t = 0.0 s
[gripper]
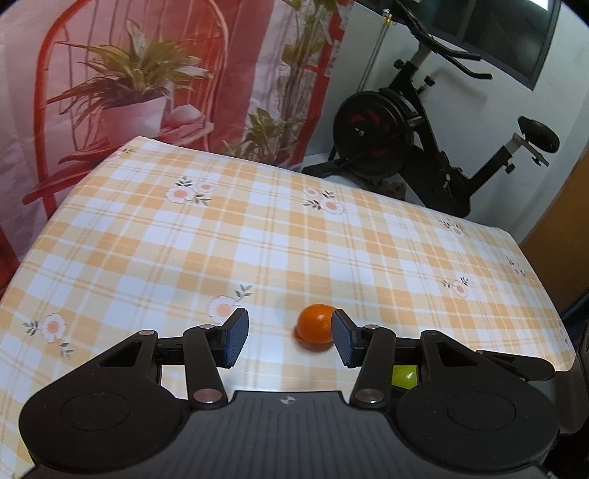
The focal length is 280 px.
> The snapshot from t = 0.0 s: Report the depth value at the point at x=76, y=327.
180mm
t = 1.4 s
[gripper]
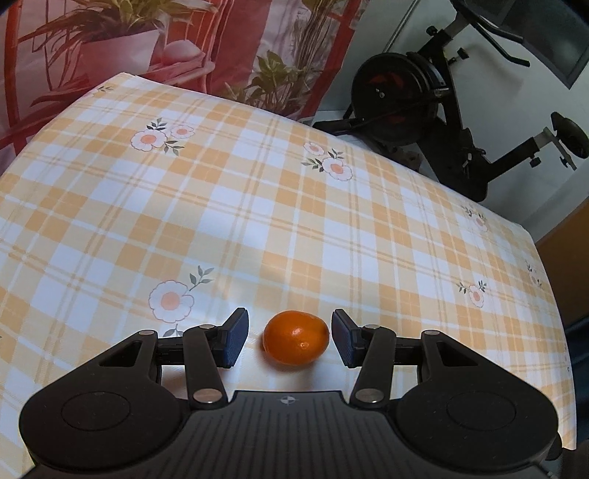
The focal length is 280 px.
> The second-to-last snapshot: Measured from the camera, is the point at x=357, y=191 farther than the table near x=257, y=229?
yes
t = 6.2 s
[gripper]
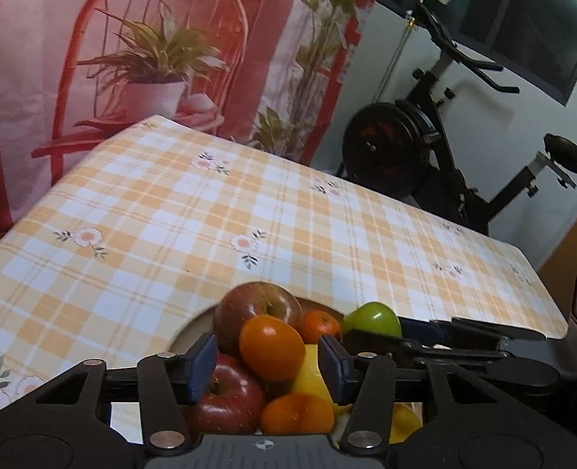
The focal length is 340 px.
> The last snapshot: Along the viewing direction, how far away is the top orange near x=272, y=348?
175mm
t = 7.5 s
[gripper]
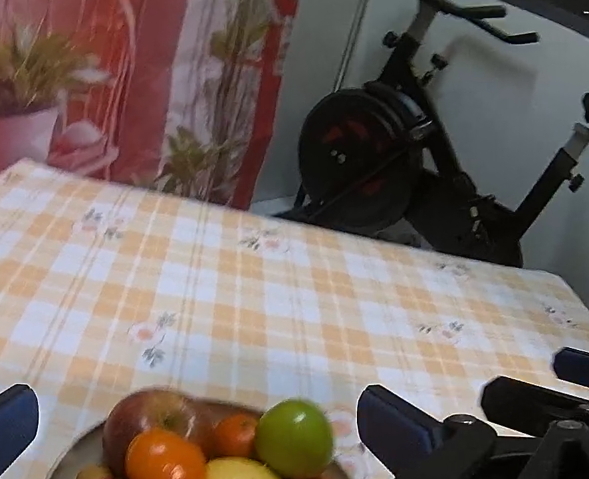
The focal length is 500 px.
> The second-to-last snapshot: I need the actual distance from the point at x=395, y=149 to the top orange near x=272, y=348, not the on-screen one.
1411mm
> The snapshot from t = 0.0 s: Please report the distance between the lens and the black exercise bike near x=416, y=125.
1061mm
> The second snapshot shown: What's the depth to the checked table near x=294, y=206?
251mm
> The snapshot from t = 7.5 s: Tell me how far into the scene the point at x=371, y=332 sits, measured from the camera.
488mm
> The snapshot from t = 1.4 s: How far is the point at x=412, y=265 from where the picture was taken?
260mm
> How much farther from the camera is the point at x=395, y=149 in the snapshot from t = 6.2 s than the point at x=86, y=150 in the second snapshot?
1210mm
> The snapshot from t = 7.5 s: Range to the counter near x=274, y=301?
487mm
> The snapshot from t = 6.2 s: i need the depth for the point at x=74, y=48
392mm
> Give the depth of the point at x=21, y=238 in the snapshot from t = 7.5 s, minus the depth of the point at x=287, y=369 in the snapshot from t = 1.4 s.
282mm
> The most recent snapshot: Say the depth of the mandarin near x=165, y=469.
205mm
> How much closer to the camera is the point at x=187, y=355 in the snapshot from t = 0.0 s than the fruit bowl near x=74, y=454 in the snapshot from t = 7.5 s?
170mm
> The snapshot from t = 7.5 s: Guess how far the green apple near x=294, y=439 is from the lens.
258mm
